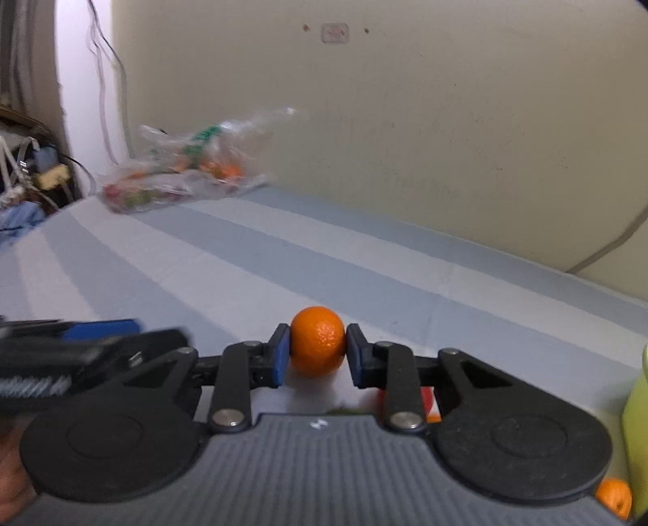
Q1. distance from camera to the striped cloth at column 251, row 259?
a: 459 millimetres
b: 1339 millimetres
c: 269 millimetres
d: 784 millimetres
A1. c

Q2. Is the spot at pixel column 497, row 380 more remote from the camera than the spot at pixel column 346, row 197?
a: Yes
b: No
A2. b

Q3. What's the 3D distance the spot at pixel column 163, row 33 to the striped cloth at column 251, row 259?
a: 782 millimetres
b: 470 millimetres
A3. b

Q4. How much farther than the spot at pixel column 200, row 292 is the spot at pixel column 295, row 44 from the camera?
a: 36 millimetres
b: 19 millimetres
c: 70 millimetres
A4. c

Q5. Estimate the real-world distance between the spot at pixel column 163, row 223 and the spot at pixel column 346, row 197.
a: 232 millimetres
b: 428 millimetres
A5. a

Q6. What's the camera-distance offset of the spot at pixel column 130, row 151 beyond the spot at pixel column 163, row 223?
a: 1522 millimetres
b: 247 millimetres
c: 830 millimetres
d: 452 millimetres
A6. b

